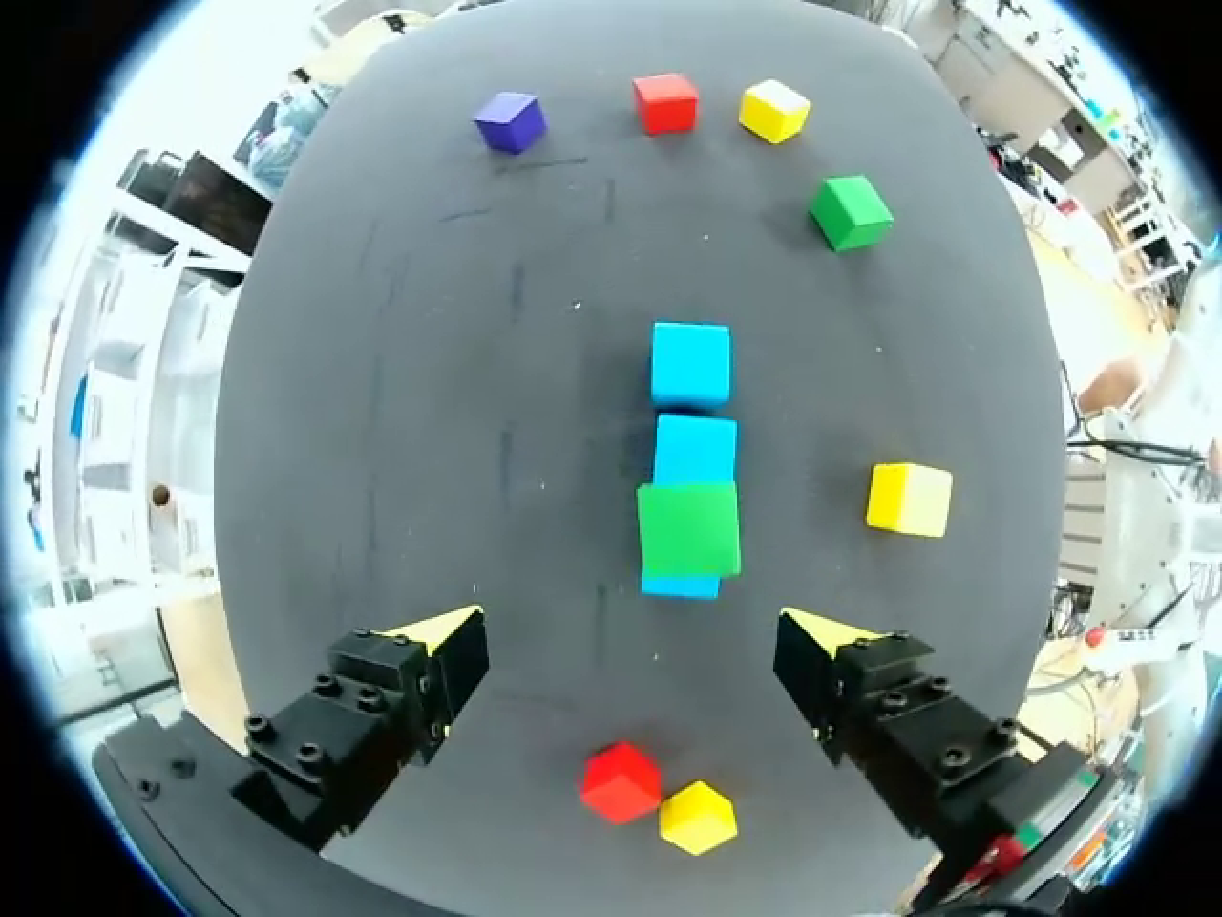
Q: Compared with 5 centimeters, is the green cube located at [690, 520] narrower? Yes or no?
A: yes
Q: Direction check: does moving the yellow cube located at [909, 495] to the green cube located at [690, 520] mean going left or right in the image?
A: left
